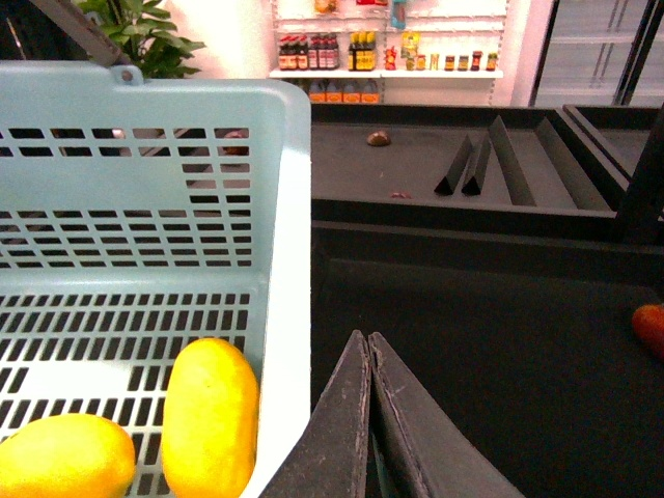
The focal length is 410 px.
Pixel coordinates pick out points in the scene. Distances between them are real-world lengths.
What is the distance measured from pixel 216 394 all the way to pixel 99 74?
0.226 metres

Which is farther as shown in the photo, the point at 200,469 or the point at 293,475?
the point at 200,469

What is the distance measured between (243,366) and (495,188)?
90.6 centimetres

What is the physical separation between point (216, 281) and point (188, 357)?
0.342 ft

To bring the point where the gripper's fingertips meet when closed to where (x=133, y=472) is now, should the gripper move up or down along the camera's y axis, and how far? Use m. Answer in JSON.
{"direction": "down", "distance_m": 0.118}

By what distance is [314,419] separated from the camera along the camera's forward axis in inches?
2.73

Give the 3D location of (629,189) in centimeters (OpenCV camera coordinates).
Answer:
(51.8, -11.3, 71.4)

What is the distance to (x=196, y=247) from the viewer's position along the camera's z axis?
1.206 ft

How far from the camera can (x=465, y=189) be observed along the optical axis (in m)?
1.024

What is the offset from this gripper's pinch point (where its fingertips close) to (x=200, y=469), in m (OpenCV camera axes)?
(-0.086, 0.105, 0.142)

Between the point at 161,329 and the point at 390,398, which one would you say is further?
the point at 161,329

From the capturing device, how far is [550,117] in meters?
1.304

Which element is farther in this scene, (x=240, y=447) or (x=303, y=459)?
(x=240, y=447)

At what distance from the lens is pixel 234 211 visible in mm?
348

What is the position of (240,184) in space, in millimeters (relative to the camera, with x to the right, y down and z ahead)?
(-74, -56, 329)

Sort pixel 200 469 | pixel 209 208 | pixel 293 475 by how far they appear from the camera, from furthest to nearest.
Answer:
pixel 209 208 → pixel 200 469 → pixel 293 475

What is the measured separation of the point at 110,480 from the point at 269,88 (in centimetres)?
26.6

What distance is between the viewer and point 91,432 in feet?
0.839

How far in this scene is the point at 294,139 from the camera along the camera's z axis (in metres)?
0.248

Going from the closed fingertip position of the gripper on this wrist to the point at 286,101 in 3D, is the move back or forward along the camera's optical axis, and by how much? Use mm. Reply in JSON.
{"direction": "forward", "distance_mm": 175}

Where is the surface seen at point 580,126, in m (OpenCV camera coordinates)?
(0.708, -0.366, 1.169)

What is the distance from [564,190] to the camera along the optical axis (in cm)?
100.0

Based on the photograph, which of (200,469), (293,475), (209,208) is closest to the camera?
(293,475)

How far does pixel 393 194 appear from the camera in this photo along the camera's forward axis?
977 millimetres

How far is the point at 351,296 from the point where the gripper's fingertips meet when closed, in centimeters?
61.6

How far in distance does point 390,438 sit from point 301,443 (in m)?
0.019

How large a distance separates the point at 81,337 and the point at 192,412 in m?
0.163
